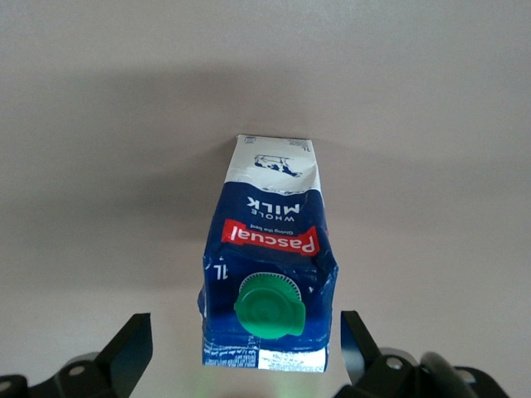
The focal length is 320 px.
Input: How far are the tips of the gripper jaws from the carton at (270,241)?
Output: roughly 4.1 centimeters
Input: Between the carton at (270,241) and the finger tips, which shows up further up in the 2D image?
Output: the carton at (270,241)
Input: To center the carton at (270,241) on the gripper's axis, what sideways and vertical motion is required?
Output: 1.2 centimeters right, 3.6 centimeters up
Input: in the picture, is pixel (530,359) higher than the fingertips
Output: no
